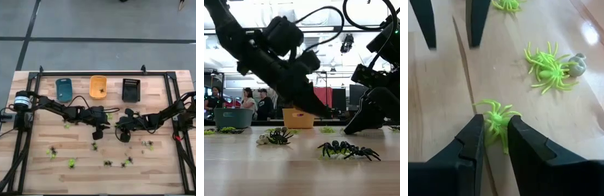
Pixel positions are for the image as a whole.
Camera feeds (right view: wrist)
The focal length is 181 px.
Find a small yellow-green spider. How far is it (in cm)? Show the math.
Pixel: (495, 117)
Endpoints: (486, 145), (500, 103)
Size in pixels = sqrt((500 - 486)^2 + (145 - 103)^2) = 44 px
Actual size: about 2.8 cm
Distance from the camera = focal length * actual size / size in pixels = 181 * 2.8 / 44 = 11.5 cm
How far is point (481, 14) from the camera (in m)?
0.087
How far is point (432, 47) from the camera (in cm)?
8.9
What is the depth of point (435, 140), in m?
0.104
